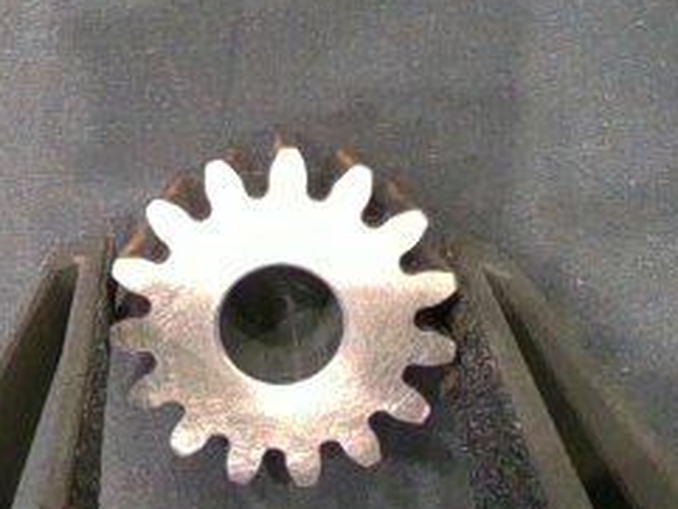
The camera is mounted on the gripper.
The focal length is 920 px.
1. Can you tell how far the silver planetary gear located at (x=279, y=333) is from the camera, in millimeters?
128 mm
2. what is distance between the spot at (x=37, y=116) and the silver planetary gear located at (x=279, y=333)
(Unit: millimeters)
46 mm
3. Distance of the spot at (x=37, y=116) from camera < 70 mm? Return a boolean.
False
4. Would the spot at (x=372, y=291) be more than 200 mm from the camera in this shot? Return a boolean.
False
5. In this photo, does the spot at (x=564, y=142) lie less than 330 mm from the point the shot was taken from? Return a boolean.
True
6. What's the camera depth reading for the spot at (x=510, y=63), in millimeters?
129 mm
